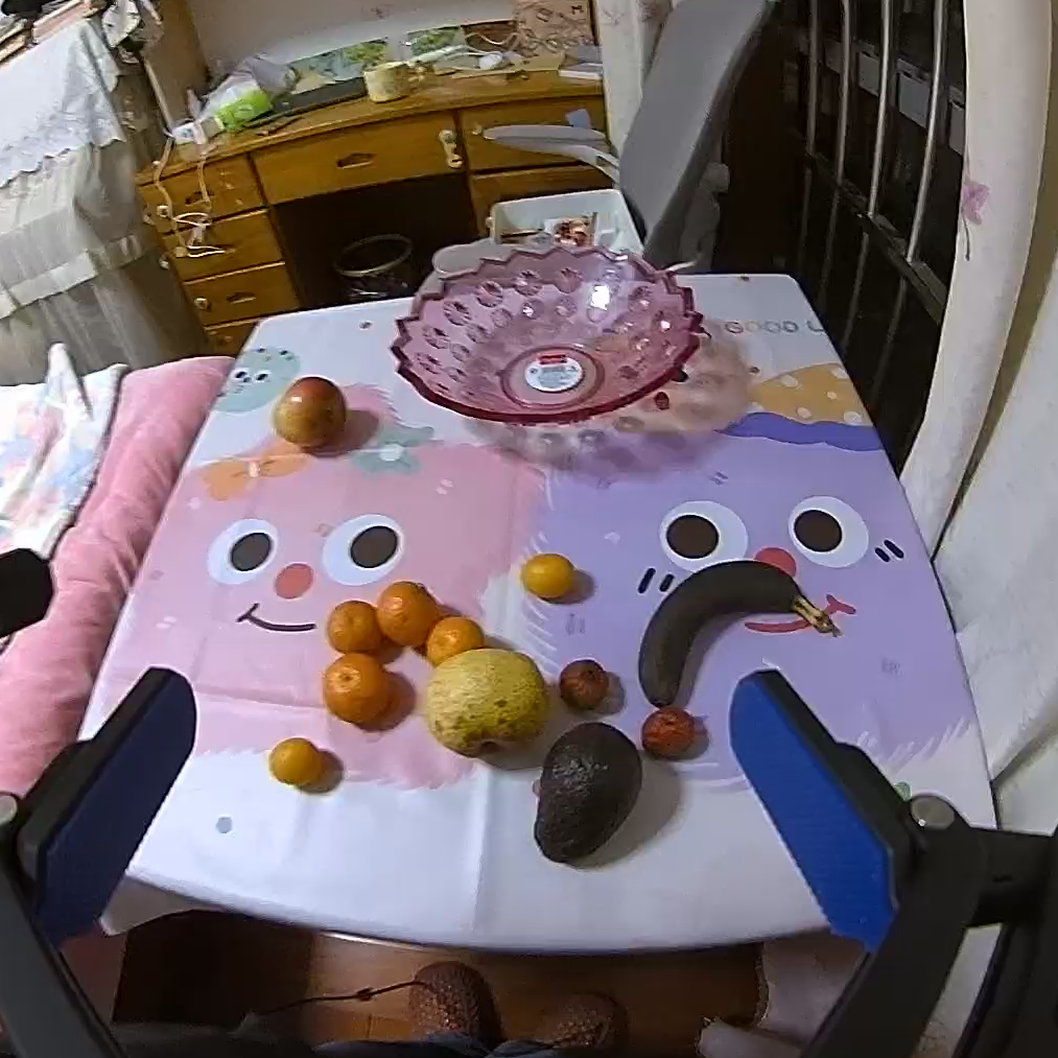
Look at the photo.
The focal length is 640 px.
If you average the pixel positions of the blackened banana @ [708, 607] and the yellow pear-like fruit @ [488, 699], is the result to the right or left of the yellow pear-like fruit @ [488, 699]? right
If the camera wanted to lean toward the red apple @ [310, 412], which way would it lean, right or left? left
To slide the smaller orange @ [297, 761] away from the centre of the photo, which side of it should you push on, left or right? right
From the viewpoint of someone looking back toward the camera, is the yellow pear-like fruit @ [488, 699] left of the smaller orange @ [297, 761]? yes
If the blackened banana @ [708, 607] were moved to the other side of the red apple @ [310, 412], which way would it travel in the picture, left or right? left
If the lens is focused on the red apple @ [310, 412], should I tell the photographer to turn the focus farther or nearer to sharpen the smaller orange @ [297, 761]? nearer
